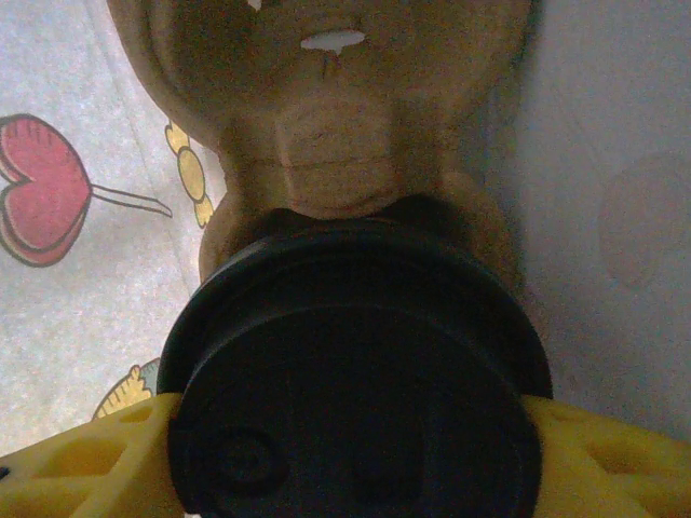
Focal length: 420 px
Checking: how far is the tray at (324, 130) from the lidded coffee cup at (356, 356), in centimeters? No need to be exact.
7
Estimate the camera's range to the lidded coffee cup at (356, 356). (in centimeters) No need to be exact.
7
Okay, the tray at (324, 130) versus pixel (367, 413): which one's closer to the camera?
pixel (367, 413)
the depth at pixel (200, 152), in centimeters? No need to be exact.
16
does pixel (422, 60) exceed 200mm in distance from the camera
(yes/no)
No.
